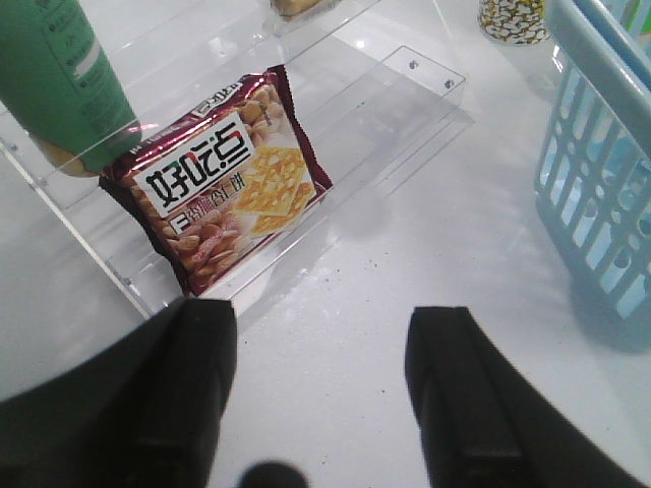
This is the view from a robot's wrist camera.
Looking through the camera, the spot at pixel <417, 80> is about 522 mm away.
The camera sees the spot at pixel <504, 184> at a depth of 436 mm.
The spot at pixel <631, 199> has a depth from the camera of 287 mm.
